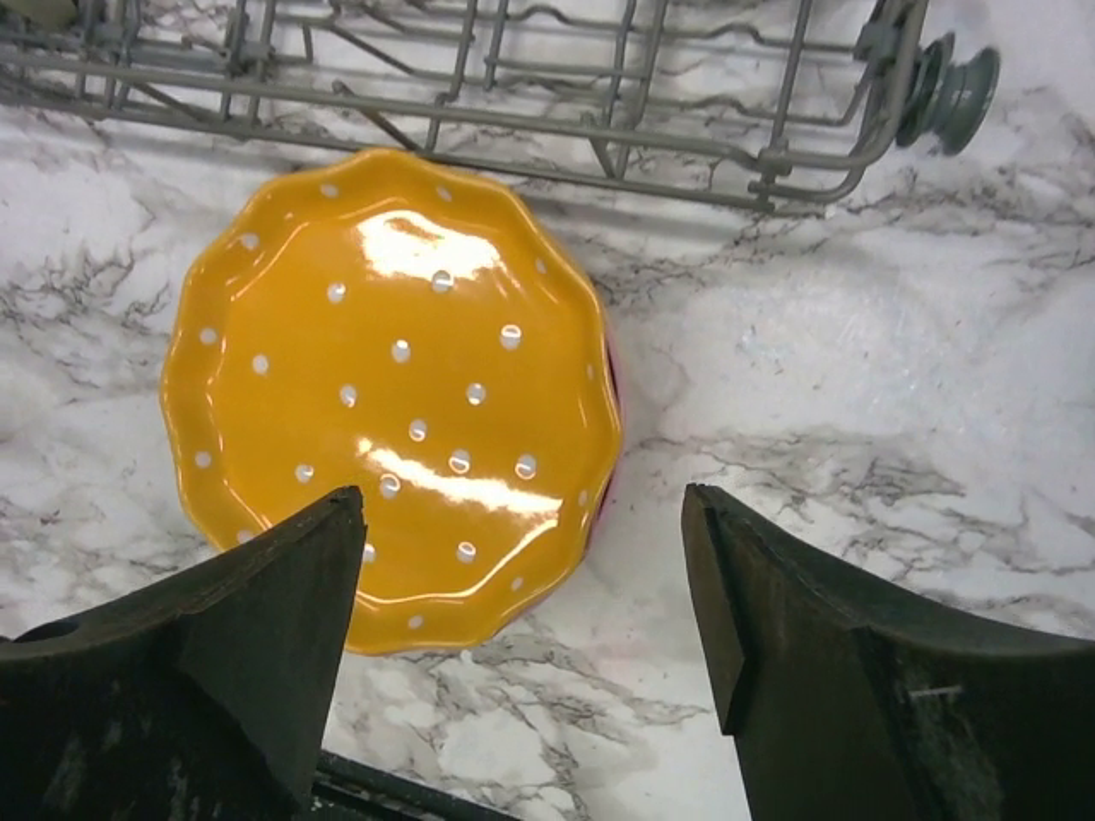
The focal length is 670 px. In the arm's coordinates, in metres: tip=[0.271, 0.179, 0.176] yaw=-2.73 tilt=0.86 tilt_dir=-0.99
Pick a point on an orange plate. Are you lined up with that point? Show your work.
Orange plate: pixel (385, 332)
Going straight down, the gripper lands at: (590, 462)
Offset right in the picture ≈ -0.084 m
Offset up in the picture ≈ 0.051 m
Picture right, in the arm's axes = (cos(yaw), sin(yaw)) = (cos(-2.73), sin(-2.73)) = (-0.916, -0.400)
Picture up, in the arm's axes = (-sin(yaw), cos(yaw)) = (0.400, -0.916)
Move = offset right * picture right + offset up * picture up = -0.084 * (-0.916, -0.400) + 0.051 * (0.400, -0.916) = (0.097, -0.013) m
Target = tip + move = (0.271, 0.179) + (0.097, -0.013) = (0.368, 0.166) m
Length of the move = sqrt(0.097^2 + (-0.013)^2) = 0.098 m
Lined up (within 0.02 m)? 0.098 >= 0.02, so no
